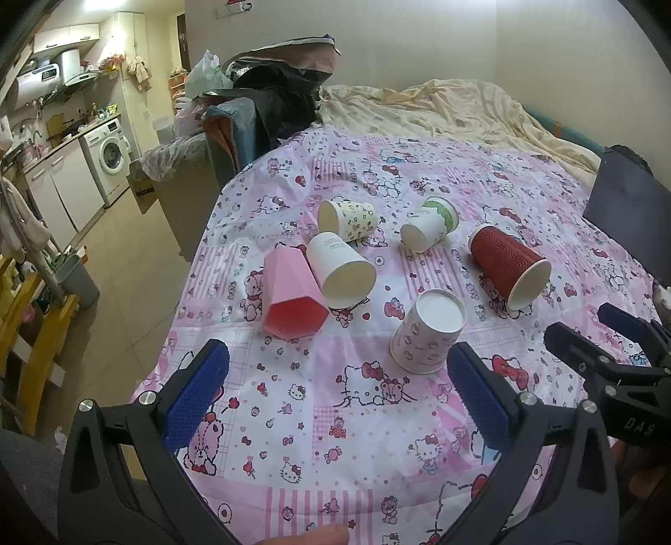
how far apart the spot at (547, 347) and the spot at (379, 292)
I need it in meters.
I'd say 0.231m.
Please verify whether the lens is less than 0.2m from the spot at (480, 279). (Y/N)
N.
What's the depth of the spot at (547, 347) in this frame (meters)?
0.113m.
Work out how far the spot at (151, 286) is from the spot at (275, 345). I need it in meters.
About 1.112m apart.
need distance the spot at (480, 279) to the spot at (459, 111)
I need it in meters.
Close to 1.264m.
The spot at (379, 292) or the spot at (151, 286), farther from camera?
The spot at (151, 286) is deeper.
